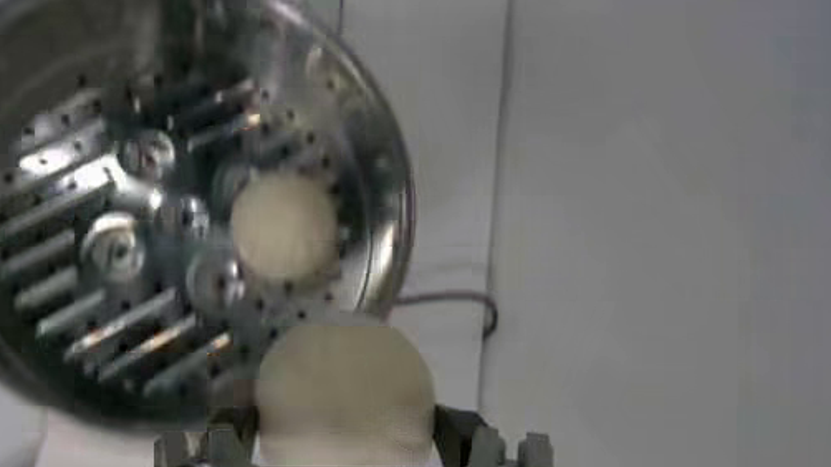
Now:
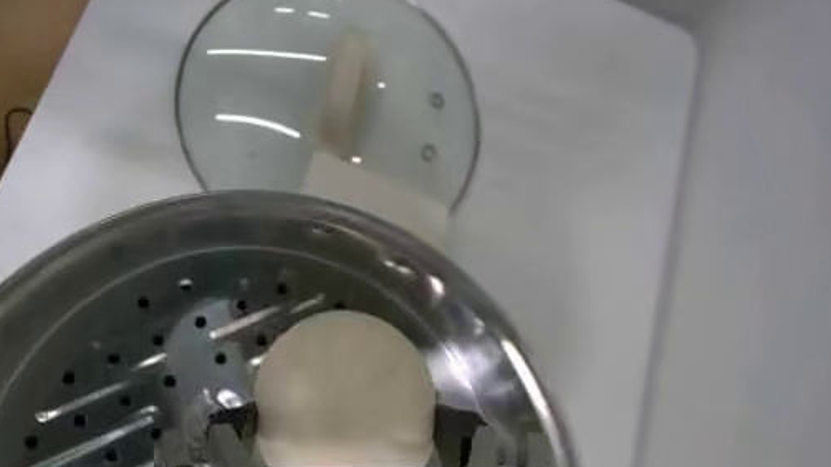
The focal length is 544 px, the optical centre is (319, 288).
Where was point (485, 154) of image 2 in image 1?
[348, 14]
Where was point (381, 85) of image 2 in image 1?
out of view
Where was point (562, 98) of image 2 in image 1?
out of view
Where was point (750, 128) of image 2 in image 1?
out of view
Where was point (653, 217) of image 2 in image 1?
[487, 57]
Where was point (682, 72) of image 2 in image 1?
out of view
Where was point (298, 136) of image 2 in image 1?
hidden
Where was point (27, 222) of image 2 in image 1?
out of view
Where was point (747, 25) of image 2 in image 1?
out of view
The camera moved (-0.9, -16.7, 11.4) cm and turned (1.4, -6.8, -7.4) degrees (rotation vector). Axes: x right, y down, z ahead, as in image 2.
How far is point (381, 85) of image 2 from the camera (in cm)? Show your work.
Match in image 1: out of view, so can't triangulate
Depth ≈ 50.8 cm
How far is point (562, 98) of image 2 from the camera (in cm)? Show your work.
Match in image 1: out of view, so can't triangulate
Depth ≈ 54.1 cm
